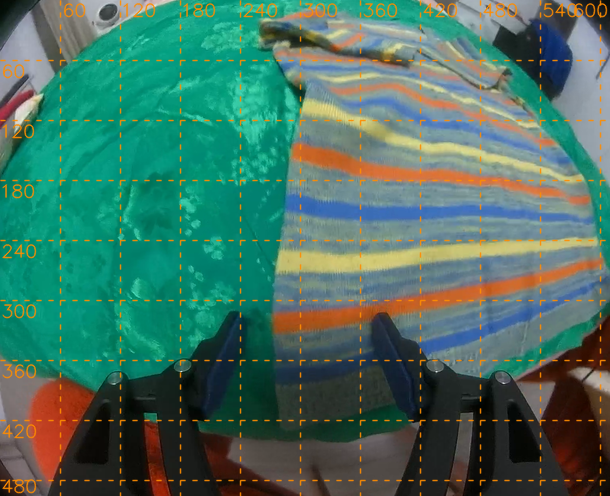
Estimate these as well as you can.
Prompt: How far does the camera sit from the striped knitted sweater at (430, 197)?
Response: Estimated at 5.0 in.

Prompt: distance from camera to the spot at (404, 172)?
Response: 5.2 in or so.

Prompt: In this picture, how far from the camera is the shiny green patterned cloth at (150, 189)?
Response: That's 4.9 in.

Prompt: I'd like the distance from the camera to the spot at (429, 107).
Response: It's about 6.3 in away.

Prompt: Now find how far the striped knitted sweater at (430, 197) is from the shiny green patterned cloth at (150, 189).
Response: It's about 6.5 in.

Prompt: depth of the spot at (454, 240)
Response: Maybe 4.6 in.

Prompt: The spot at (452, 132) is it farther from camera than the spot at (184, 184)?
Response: Yes

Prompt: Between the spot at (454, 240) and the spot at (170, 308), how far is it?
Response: I get 6.0 in.

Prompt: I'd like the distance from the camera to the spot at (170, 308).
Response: The camera is 4.1 in from the spot at (170, 308).

